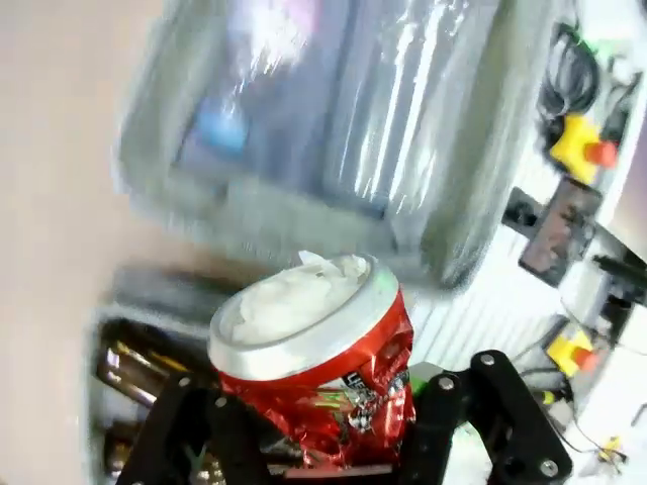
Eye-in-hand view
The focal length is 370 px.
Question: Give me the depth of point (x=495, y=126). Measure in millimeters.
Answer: 226 millimeters.

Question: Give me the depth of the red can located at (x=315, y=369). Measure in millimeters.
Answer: 88 millimeters.

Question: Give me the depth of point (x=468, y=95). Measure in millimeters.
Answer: 261 millimeters.

